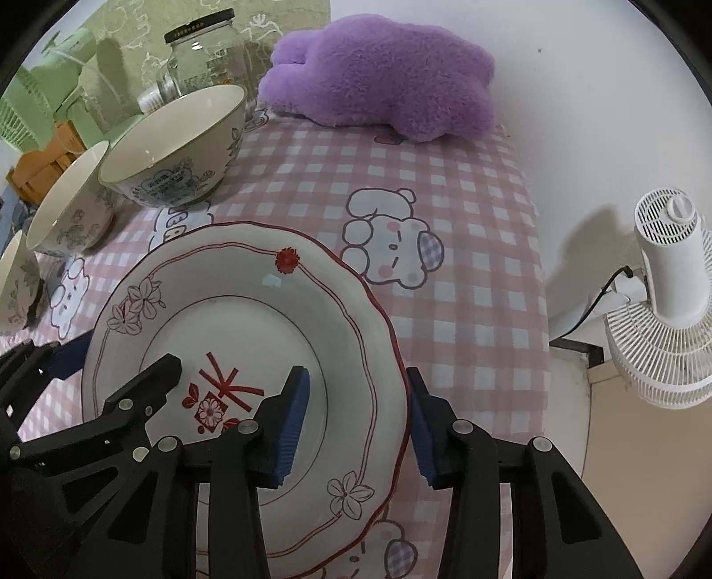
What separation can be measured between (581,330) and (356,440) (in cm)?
97.0

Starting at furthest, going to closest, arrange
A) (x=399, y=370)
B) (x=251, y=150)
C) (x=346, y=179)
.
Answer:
(x=251, y=150)
(x=346, y=179)
(x=399, y=370)

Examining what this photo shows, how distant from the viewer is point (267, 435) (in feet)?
0.242

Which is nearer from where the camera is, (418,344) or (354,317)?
(354,317)

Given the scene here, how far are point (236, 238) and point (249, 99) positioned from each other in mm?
206

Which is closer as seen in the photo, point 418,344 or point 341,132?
point 418,344

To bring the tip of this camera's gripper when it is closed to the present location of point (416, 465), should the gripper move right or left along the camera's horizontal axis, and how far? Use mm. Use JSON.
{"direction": "right", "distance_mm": 29}

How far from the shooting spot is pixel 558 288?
1.706 feet

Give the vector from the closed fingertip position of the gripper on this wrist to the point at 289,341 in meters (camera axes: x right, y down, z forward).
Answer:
(-0.032, -0.019, 0.000)

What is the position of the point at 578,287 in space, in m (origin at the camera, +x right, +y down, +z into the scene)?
(0.531, -0.043, 0.489)

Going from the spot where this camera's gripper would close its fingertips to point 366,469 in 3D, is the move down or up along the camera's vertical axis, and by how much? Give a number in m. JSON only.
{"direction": "down", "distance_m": 0.024}

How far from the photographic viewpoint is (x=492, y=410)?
12.4cm

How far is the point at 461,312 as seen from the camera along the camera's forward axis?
14.5 centimetres

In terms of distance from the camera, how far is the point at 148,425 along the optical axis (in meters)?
0.115

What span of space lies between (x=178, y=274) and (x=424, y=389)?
135 millimetres

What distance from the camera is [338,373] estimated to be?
0.112m

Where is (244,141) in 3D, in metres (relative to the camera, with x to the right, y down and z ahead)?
(-0.105, -0.157, 0.214)

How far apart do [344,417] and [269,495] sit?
5.6 cm

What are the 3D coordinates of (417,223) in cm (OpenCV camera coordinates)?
(4.1, -5.3, 17.0)

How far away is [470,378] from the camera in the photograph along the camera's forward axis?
131 mm

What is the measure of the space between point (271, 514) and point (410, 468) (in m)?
0.070

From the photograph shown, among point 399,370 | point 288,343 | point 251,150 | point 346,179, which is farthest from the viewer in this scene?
point 251,150

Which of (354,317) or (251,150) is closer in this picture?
(354,317)

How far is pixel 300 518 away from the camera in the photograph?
0.088 meters

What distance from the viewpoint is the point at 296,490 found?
0.325 ft

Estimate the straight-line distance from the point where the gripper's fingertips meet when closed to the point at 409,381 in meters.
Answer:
0.036

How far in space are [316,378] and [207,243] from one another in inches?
3.44
